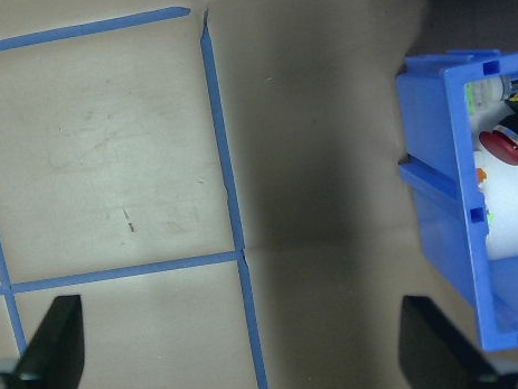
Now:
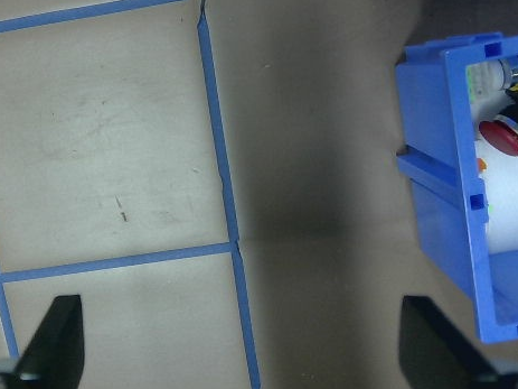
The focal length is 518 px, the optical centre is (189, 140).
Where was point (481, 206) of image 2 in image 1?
[481, 219]
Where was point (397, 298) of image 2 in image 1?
[398, 300]
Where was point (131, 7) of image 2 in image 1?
[135, 22]
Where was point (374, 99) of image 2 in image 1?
[375, 109]
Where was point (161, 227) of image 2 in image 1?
[168, 236]
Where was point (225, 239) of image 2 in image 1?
[231, 248]
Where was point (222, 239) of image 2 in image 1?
[228, 248]
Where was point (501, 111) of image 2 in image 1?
[501, 121]
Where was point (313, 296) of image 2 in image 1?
[318, 302]
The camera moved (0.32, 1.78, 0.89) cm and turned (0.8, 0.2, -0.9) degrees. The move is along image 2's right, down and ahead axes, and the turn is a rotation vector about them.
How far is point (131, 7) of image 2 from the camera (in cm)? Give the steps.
Same point in image 1: (135, 22)
Lens distortion: small
Without the rotation = (135, 22) rotated by (-0.8, -0.2, 0.9) degrees = (135, 29)
Disparity in y = 29 - 7 = 22 px
Pixels from centre = 29 - 140 = -111 px
Depth = (focal length × move down - pixels from centre × move ahead) / disparity = (518 × 1.78 - (-111) × 0.89) / 22 = (922.04 - (-98.79)) / 22 = 1020.83 / 22 = 46.4 cm
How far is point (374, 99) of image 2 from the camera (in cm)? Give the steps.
Same point in image 1: (375, 109)
Lens distortion: small
Without the rotation = (375, 109) rotated by (-0.8, -0.2, 0.9) degrees = (373, 119)
Disparity in y = 119 - 99 = 20 px
Pixels from centre = 119 - 140 = -21 px
Depth = (focal length × move down - pixels from centre × move ahead) / disparity = (518 × 1.78 - (-21) × 0.89) / 20 = (922.04 - (-18.69)) / 20 = 940.73 / 20 = 47.0 cm
